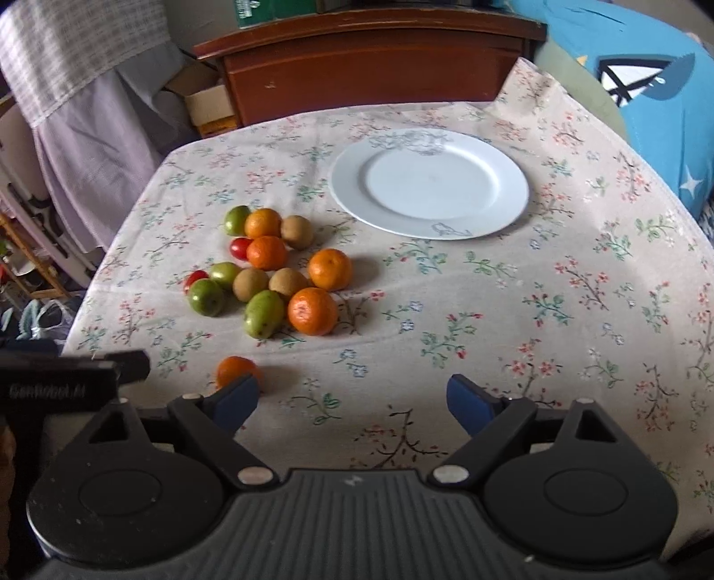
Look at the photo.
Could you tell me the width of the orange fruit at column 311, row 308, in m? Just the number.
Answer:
0.034
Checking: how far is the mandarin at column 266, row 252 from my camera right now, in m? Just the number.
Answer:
0.255
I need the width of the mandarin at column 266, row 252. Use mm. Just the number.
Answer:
33
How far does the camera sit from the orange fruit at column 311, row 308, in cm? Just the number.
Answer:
21.5
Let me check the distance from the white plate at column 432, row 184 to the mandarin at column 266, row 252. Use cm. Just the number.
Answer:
18.0
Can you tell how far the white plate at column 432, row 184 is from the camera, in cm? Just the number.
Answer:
31.6
